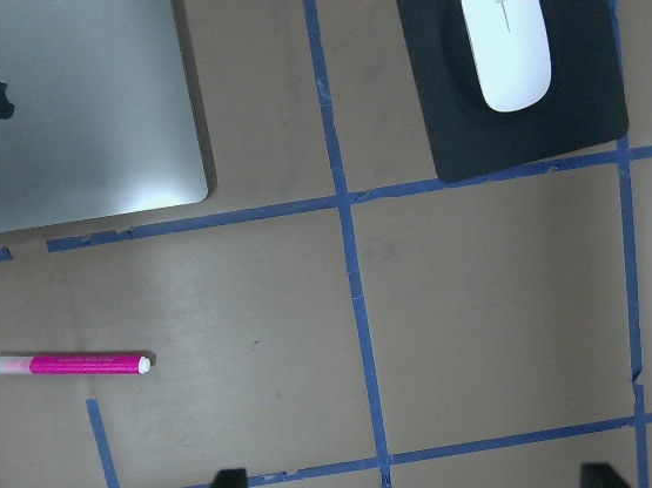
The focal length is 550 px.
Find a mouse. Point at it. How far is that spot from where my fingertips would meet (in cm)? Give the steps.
Where the fingertips would meet: pixel (410, 478), depth ~ 16.0 cm
Mouse: pixel (506, 32), depth ~ 42.2 cm
Forward = object depth - fingertip depth = 42.2 - 16.0 = 26.2 cm
Right of the fingertips ~ 9.4 cm
Down from the fingertips ~ -25.1 cm
Straight-line distance = sqrt(forward**2 + right**2 + down**2) = sqrt(26.2**2 + 9.4**2 + (-25.1)**2) = 37.5 cm
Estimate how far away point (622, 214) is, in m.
0.470
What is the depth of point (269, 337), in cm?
47.9
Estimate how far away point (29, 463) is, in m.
0.493
